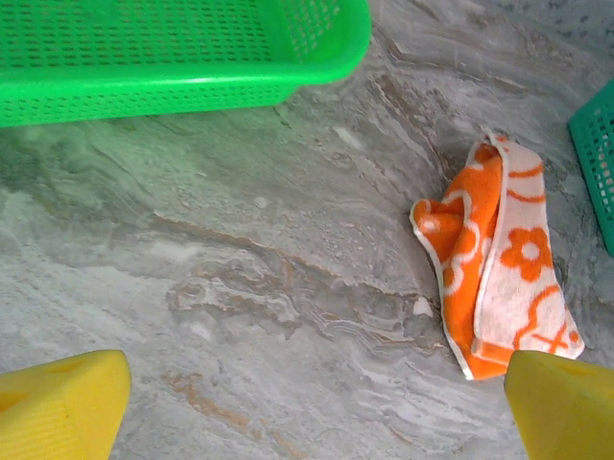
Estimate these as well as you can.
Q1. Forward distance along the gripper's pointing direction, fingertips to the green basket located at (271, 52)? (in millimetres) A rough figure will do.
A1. 330 mm

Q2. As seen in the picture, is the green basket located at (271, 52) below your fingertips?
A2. no

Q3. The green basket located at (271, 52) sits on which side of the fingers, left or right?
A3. left

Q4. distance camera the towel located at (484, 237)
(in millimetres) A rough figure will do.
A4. 332 mm

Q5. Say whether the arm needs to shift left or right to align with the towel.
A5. right

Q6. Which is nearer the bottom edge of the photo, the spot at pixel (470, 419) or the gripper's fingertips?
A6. the spot at pixel (470, 419)

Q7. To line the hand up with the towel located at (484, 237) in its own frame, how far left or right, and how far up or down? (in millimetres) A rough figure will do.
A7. right: 149 mm / down: 77 mm

